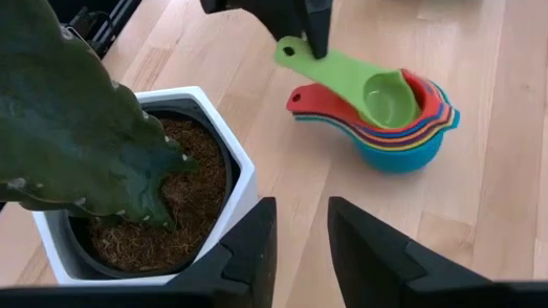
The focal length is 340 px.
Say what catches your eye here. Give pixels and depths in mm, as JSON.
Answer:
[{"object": "measuring cups", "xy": [391, 115], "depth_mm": 284}]

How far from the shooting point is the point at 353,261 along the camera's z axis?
81 millimetres

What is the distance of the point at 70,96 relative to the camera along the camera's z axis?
111 millimetres

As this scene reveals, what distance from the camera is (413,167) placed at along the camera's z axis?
1.009 feet

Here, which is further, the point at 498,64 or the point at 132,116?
the point at 498,64

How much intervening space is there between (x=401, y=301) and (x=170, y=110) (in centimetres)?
20.6

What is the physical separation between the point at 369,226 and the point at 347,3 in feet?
1.363

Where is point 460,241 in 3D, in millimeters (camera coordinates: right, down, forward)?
(165, 77, 294)

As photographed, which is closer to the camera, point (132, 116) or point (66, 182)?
point (66, 182)

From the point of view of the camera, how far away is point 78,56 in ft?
0.345

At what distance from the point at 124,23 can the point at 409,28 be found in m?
0.381

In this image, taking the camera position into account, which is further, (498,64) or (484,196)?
(498,64)

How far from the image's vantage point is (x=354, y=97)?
0.271 m

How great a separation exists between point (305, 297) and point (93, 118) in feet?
0.775

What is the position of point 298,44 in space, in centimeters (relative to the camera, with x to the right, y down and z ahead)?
(2.0, -8.9, 27.3)

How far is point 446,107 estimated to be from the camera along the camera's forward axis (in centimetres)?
26.9

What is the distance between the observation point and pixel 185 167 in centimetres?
20.6

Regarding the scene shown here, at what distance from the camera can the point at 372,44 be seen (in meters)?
0.398
